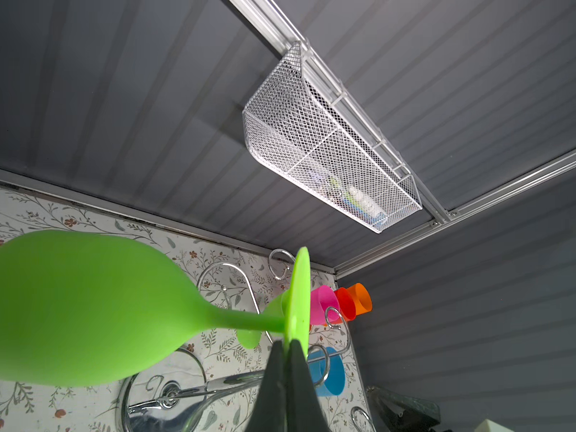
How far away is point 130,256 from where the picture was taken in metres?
0.131

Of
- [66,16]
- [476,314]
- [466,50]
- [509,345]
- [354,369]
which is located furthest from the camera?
[354,369]

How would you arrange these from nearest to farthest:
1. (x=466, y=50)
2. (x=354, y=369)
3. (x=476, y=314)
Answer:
1. (x=466, y=50)
2. (x=476, y=314)
3. (x=354, y=369)

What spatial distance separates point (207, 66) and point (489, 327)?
91.2 centimetres

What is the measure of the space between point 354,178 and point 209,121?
0.270 m

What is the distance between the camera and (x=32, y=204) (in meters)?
0.413

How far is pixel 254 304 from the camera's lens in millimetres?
652

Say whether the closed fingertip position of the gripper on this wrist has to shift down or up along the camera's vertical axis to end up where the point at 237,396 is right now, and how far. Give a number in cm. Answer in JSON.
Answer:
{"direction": "down", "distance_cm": 30.6}

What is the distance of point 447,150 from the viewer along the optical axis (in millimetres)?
575

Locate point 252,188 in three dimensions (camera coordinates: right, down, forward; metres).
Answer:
(-0.084, -0.061, 0.574)

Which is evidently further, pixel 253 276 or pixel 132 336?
pixel 253 276

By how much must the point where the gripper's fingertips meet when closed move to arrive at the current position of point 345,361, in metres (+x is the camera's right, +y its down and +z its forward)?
(0.191, 0.401, 0.715)

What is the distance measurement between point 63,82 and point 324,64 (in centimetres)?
37.1

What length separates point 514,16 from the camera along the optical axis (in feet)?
1.180

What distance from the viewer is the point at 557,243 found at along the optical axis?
0.644 m

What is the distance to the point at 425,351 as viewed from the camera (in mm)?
780

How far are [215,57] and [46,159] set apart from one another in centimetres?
35.7

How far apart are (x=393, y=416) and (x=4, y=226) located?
0.617m

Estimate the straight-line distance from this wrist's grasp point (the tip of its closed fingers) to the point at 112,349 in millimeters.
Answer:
85

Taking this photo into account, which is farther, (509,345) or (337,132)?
(509,345)

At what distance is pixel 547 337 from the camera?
0.611 metres

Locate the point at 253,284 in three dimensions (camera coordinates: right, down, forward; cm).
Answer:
(-9.8, 18.2, 68.5)

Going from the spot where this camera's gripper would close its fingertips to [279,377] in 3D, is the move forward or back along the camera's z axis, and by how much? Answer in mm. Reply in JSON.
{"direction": "back", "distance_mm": 20}

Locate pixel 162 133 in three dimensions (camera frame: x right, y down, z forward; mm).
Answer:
(-220, -135, 421)

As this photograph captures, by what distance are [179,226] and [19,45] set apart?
0.386 meters

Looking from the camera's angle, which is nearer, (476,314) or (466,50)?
(466,50)

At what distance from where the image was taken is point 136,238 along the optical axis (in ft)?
1.680
